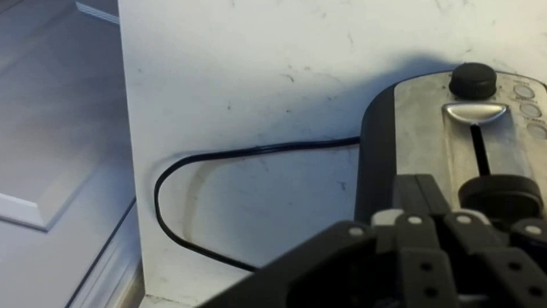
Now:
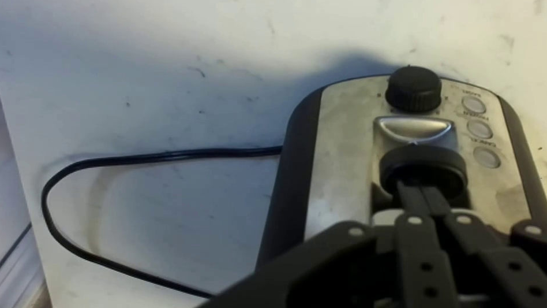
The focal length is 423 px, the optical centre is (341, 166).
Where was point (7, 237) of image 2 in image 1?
[101, 234]
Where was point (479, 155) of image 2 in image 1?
[531, 130]
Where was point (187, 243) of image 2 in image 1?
[267, 229]
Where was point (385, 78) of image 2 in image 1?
[447, 74]
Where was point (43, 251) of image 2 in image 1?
[144, 239]
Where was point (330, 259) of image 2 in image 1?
on the gripper
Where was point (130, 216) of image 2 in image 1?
[221, 206]
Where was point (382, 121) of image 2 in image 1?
[449, 107]
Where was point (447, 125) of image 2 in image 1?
[503, 108]
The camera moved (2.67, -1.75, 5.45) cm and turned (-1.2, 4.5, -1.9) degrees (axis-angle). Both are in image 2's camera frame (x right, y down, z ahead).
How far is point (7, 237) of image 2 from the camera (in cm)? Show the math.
Same point in image 1: (101, 234)
Lens distortion: small
Without the rotation = (101, 234) rotated by (1.2, -4.5, 1.9) degrees = (54, 219)
Shift in x = 54 - 7 = 47 px
Pixels from centre = 54 - 341 = -287 px
Depth = (focal length * move right - pixels from centre * move ahead) / shift = (423 * 2.67 - (-287) * 5.45) / 47 = (1129.41 - (-1564.15)) / 47 = 2693.56 / 47 = 57.3 cm
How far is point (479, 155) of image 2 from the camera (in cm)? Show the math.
Same point in image 1: (531, 130)
Lens distortion: small
Without the rotation = (531, 130) rotated by (1.2, -4.5, 1.9) degrees = (494, 128)
Shift in y = 128 - 155 = -27 px
Pixels from centre = 128 - 166 = -38 px
Depth = (focal length * move down - pixels from centre * move ahead) / shift = (423 * (-1.75) - (-38) * 5.45) / (-27) = (-740.25 - (-207.1)) / (-27) = -533.15 / (-27) = 19.7 cm
